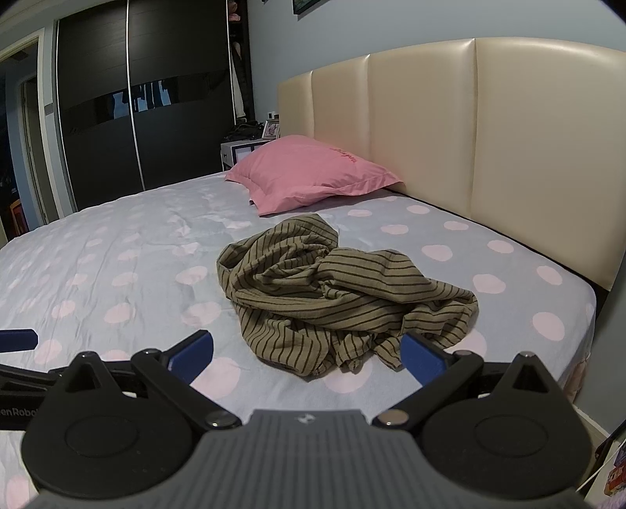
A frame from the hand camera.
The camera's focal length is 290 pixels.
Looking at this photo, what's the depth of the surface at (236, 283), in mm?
357 mm or so.
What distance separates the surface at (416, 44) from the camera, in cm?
I'd say 64.2 cm.
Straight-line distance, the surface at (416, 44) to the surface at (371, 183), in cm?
Estimated: 47.0 cm.
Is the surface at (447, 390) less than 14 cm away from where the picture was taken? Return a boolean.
true
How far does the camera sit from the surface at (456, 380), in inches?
2.7 in from the camera.
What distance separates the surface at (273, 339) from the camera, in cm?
The depth is 32.8 cm.
